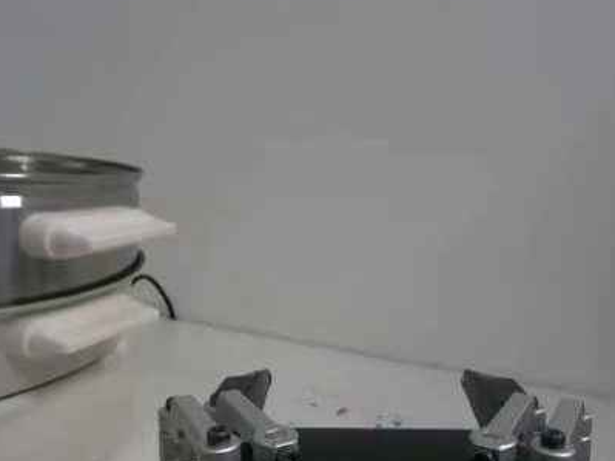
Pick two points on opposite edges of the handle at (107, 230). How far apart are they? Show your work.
True size ≈ 9.5 cm
Endpoints: (20, 238), (175, 225)
Size in pixels = √((175 - 20)² + (238 - 225)²) = 156 px
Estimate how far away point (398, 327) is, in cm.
63.5
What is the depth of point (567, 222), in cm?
56.2
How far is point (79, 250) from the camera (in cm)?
28.1
